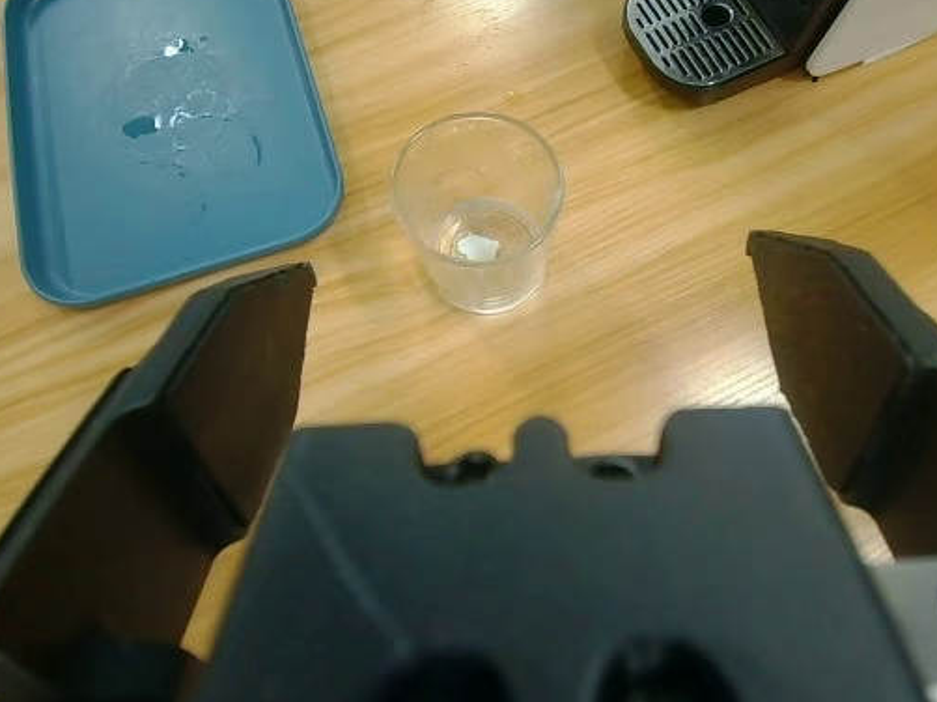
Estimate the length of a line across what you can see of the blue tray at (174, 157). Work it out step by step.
True span ≈ 17.1 cm
Opposite edges: (12, 151), (308, 66)
Span in pixels = √((308 - 12)² + (151 - 66)²) = 308 px
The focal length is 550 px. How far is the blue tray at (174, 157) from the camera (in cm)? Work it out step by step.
Distance from the camera = focal length · true span / span in pixels = 550 · 17.1 / 308 = 30.5 cm
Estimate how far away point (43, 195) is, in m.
0.308
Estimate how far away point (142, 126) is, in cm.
32.2
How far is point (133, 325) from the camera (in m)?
0.291
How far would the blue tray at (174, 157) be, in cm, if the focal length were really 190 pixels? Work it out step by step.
Distance from the camera = focal length · true span / span in pixels = 190 · 17.1 / 308 = 10.5 cm
